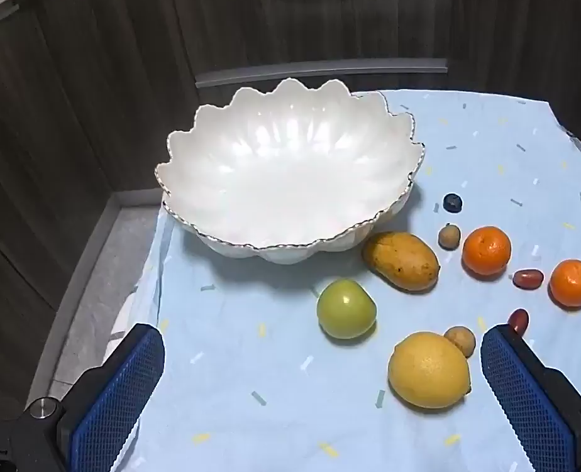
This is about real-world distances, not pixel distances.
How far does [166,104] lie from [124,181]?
0.334 m

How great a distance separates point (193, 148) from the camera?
0.448 metres

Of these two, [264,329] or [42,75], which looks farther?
[42,75]

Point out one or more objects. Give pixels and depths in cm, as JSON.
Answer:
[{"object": "green apple", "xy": [346, 309], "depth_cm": 29.3}, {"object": "light blue cloth", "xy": [302, 469], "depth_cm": 24.6}, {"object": "lemon", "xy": [429, 370], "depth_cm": 24.0}, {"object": "blueberry", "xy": [451, 202], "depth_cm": 39.1}, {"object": "mango", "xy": [401, 260], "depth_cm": 32.7}, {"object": "white scalloped bowl", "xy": [287, 133], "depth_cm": 49.7}]

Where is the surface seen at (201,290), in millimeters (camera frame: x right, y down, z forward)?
(-86, 53, 366)

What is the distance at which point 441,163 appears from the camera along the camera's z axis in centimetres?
44.7

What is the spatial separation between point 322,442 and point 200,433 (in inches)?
3.76

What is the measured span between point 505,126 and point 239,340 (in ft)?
1.497

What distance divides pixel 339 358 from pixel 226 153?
292 mm

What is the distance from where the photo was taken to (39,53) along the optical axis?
739 millimetres

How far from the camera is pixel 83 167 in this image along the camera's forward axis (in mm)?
989

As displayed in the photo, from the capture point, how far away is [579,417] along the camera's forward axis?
0.188ft

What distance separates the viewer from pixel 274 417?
10.92 inches

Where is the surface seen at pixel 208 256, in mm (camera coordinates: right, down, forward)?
(-85, 22, 393)

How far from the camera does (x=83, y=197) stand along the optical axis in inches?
39.20

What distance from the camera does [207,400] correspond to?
0.961ft

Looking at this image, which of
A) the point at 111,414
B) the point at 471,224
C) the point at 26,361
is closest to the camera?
the point at 111,414

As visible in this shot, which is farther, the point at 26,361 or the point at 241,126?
the point at 26,361
